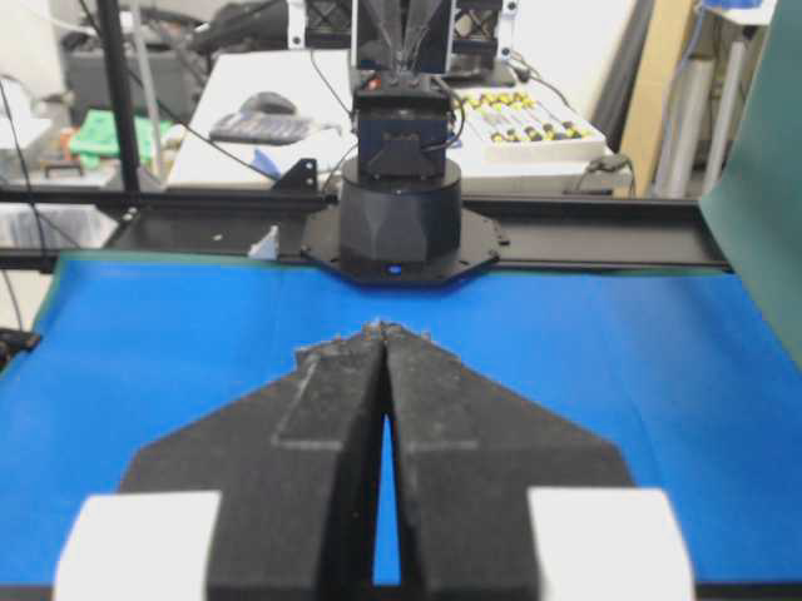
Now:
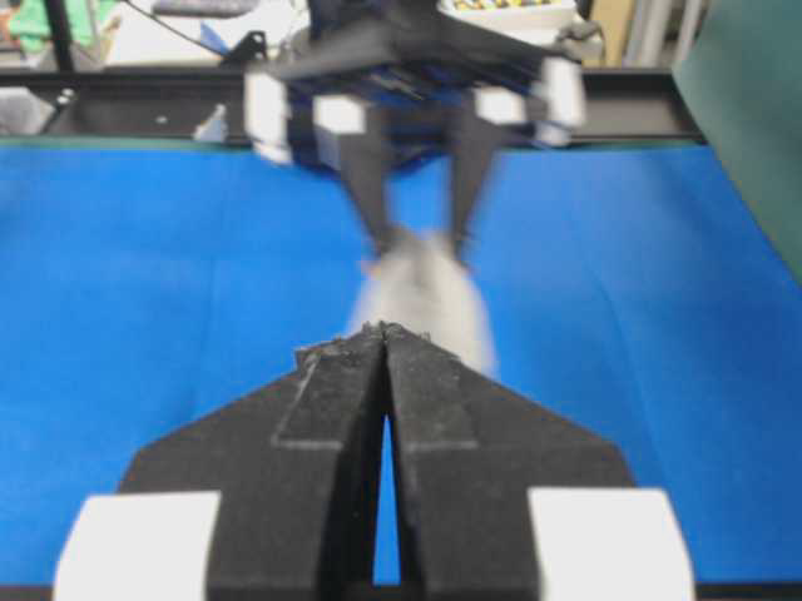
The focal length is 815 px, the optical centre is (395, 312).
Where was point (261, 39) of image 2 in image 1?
[312, 166]
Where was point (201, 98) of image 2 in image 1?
[254, 219]
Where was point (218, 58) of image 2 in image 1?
[271, 182]
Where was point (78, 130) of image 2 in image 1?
[141, 245]
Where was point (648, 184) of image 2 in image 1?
[677, 309]
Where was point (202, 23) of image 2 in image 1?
[256, 149]
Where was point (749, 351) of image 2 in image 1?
[778, 472]
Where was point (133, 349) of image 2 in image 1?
hidden
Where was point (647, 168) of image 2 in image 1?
[675, 293]
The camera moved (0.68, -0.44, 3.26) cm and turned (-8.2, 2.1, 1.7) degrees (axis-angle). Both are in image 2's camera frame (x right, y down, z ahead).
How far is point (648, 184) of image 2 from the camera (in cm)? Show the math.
Match in image 1: (677, 309)
Lens distortion: small
With the camera's turn undone = (677, 309) rotated by (8.2, -2.1, -1.7) degrees = (645, 184)
Shift in x = 645 - 648 = -3 px, too small to triangulate
Depth by eye: about 72.6 cm
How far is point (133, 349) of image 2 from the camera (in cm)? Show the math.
Match in image 1: hidden, so can't triangulate
Depth by eye: about 53.6 cm
